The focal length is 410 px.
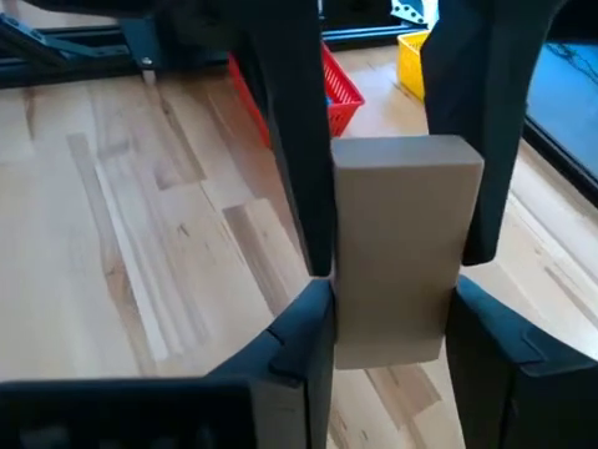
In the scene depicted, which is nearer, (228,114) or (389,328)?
(389,328)

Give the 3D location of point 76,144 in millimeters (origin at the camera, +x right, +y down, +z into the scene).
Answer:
(-209, -76, 409)

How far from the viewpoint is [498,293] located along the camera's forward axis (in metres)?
0.357

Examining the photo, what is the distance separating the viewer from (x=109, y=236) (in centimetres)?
35.0

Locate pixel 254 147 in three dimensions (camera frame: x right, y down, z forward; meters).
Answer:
(-0.045, -0.081, 0.437)

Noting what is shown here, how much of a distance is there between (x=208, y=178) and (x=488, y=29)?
0.337 metres

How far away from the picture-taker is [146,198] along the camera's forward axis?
0.378 meters

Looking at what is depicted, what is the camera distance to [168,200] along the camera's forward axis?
1.247 ft

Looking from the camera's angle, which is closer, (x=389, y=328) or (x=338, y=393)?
(x=389, y=328)

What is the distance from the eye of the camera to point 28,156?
392 millimetres

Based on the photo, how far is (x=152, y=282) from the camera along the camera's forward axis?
328 millimetres

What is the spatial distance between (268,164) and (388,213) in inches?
13.70

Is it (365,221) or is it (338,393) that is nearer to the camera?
(365,221)

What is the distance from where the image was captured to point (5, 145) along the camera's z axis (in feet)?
1.303

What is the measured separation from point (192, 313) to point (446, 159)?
271 millimetres

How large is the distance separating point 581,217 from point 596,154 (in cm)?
210.1

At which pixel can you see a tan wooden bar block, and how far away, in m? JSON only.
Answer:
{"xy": [404, 237], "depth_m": 0.088}

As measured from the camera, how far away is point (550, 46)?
279.4 cm
